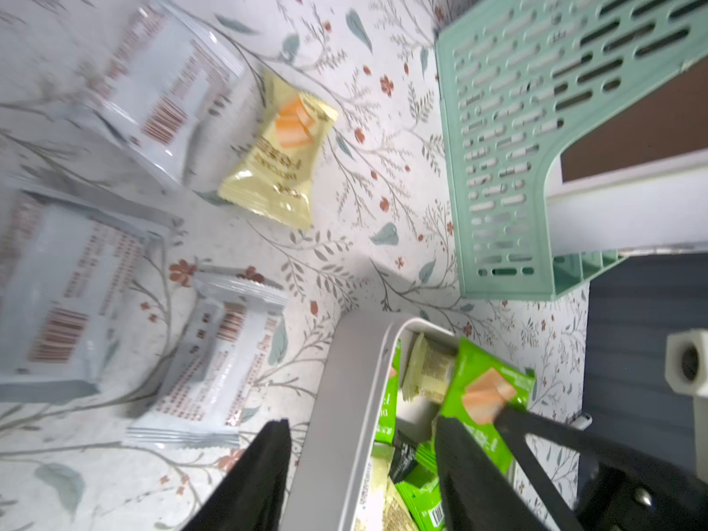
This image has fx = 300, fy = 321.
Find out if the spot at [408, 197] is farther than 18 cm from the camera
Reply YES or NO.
YES
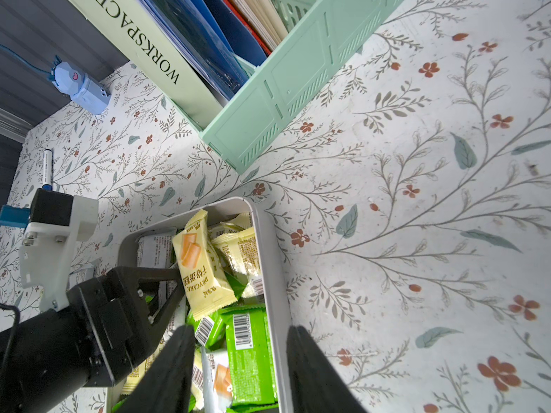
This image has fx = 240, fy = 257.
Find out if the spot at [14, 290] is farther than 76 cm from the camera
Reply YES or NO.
NO
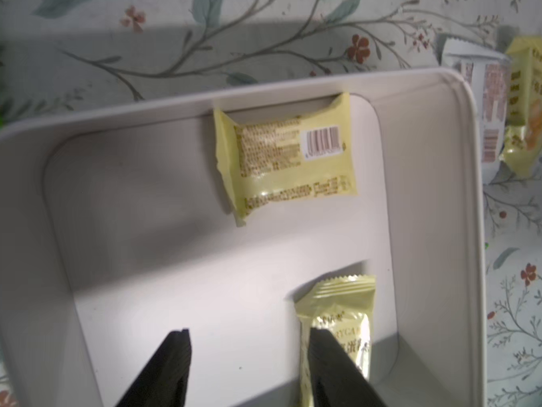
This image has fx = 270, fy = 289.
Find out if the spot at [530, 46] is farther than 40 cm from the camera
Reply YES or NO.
NO
